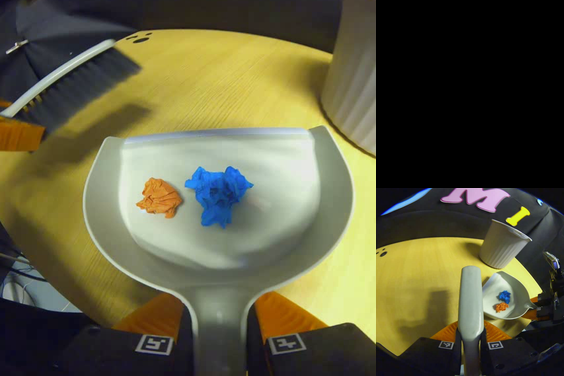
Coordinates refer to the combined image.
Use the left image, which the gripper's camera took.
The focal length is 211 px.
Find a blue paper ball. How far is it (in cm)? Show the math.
Location: (217, 194)
Edge pixels: (189, 179), (234, 205)
Span in pixels = sqrt((234 - 189)^2 + (205 - 179)^2) = 52 px
Actual span: about 4.4 cm
Depth = focal length * actual span / span in pixels = 211 * 4.4 / 52 = 17.9 cm
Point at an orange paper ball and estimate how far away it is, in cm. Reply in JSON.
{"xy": [159, 197], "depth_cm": 17.3}
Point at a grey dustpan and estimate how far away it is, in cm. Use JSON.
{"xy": [217, 246], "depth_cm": 16.0}
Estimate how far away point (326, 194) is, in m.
0.159
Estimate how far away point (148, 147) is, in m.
0.188
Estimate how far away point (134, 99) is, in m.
0.268
